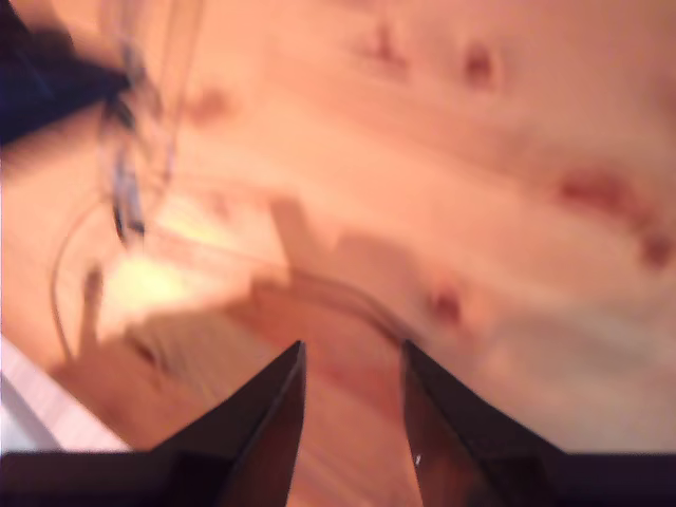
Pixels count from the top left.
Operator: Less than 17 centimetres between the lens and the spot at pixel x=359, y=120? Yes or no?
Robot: No
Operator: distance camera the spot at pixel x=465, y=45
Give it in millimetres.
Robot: 311 millimetres
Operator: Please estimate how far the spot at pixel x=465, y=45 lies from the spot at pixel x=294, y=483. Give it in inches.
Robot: 11.0 inches
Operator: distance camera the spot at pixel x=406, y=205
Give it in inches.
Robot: 11.1 inches
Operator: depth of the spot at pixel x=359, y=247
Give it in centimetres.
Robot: 27.9 centimetres
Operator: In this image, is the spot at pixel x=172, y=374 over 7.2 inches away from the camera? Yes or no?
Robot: Yes
